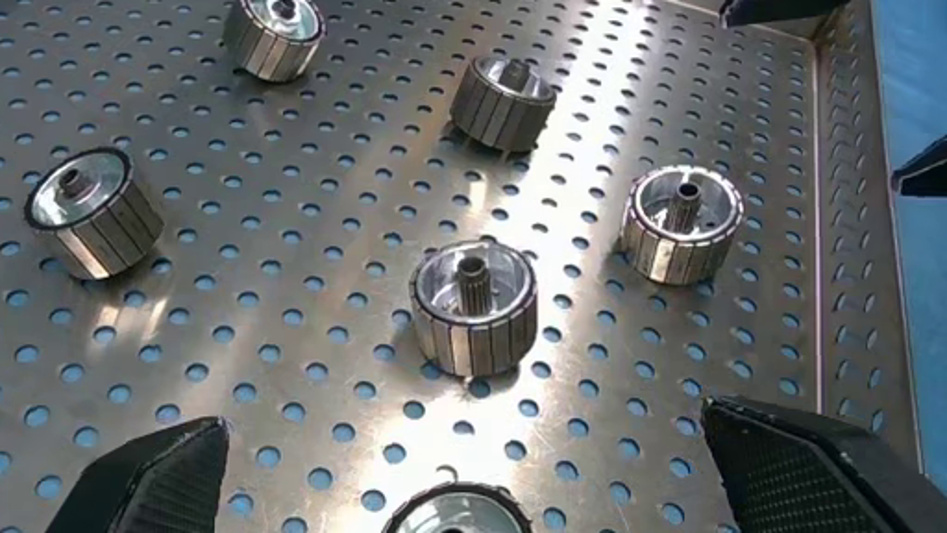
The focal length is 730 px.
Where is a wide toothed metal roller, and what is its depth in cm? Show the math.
Pixel: (89, 210)
Edges: (59, 164), (134, 264)
Apparent size = √((134 − 59)² + (264 − 164)²) = 125 px
Real size ≈ 4.2 cm
Depth = focal length × real size ÷ apparent size = 730 × 4.2 ÷ 125 = 24.5 cm
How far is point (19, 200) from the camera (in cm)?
26.8
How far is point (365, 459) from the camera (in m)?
0.219
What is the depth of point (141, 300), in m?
0.249
